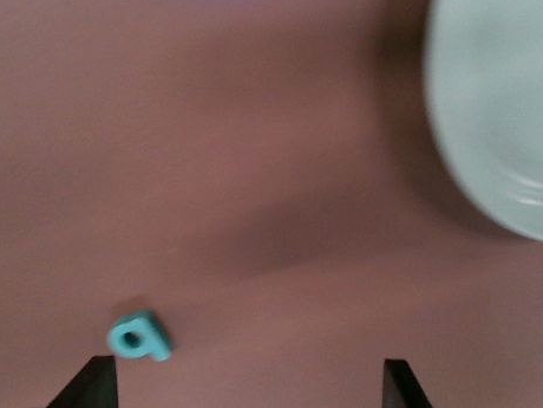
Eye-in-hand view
What's the distance from my viewpoint to the surface at (333, 187)?
A: 9 inches
B: 6 inches
=> A
Could you check if the surface at (266, 334) is closer to the camera than 20 inches?
A: Yes
B: No
=> A
Quick one: depth of the surface at (78, 49)?
A: 3 inches
B: 7 inches
=> B
Figure out whether the surface at (477, 5) or the surface at (230, 272) is nearer the camera.
A: the surface at (477, 5)
B: the surface at (230, 272)
=> A
How far is the surface at (266, 334) to the surface at (78, 49)?
A: 7 inches
B: 21 inches
C: 36 inches
D: 12 inches
=> A
Less than 20 inches from the camera: is that where the surface at (100, 310) is?
A: No
B: Yes
=> B
What's the depth of the surface at (399, 317) in this frame?
A: 20 inches
B: 10 inches
=> B
